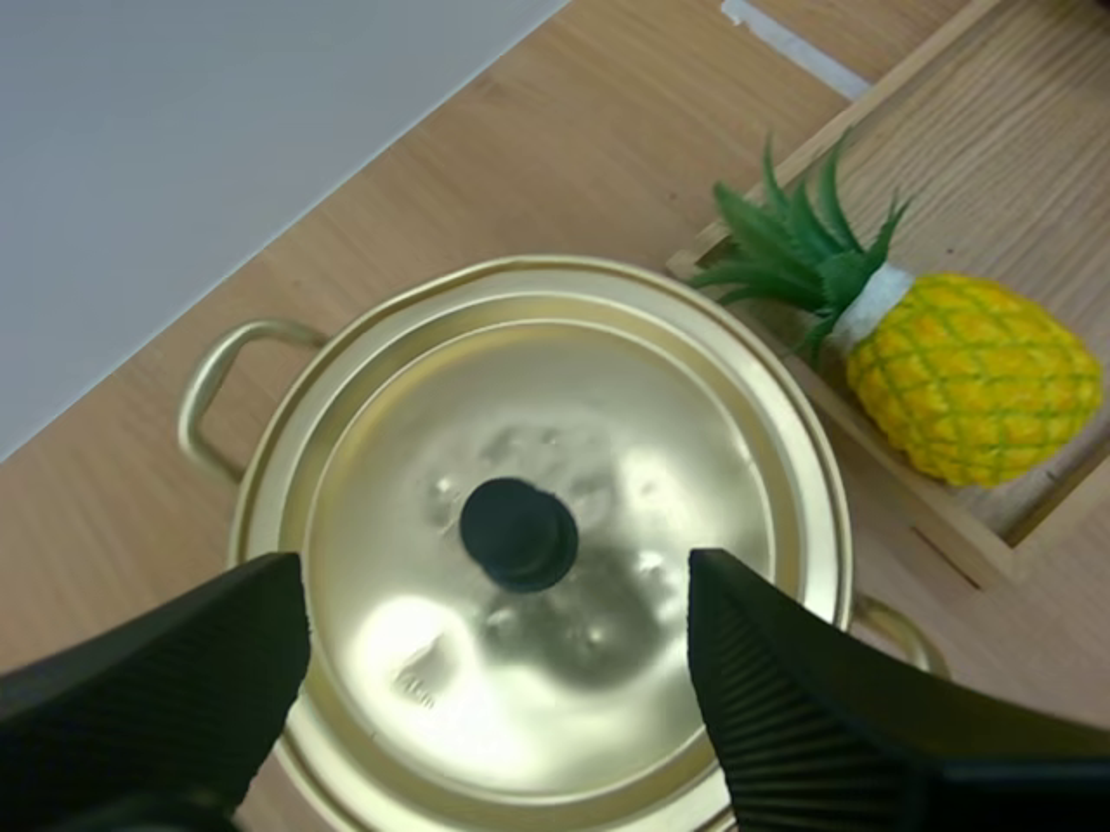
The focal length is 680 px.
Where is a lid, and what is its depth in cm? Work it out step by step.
Pixel: (483, 694)
Edge pixels: (235, 546), (847, 541)
Apparent span = √((847 - 235)² + (546 - 541)²) = 612 px
True span ≈ 16.9 cm
Depth = focal length · true span / apparent span = 680 · 16.9 / 612 = 18.8 cm
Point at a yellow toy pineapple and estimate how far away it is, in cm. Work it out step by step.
Pixel: (977, 385)
Edge pixels: (756, 204), (1056, 451)
Apparent span = √((1056 - 756)² + (451 - 204)²) = 389 px
True span ≈ 11.5 cm
Depth = focal length · true span / apparent span = 680 · 11.5 / 389 = 20.1 cm
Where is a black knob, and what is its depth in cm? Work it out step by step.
Pixel: (517, 529)
Edge pixels: (484, 568), (554, 498)
Apparent span = √((554 - 484)² + (568 - 498)²) = 99 px
True span ≈ 2.3 cm
Depth = focal length · true span / apparent span = 680 · 2.3 / 99 = 15.8 cm
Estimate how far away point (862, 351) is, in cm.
21.5
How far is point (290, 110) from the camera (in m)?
0.34
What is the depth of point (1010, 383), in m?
0.19
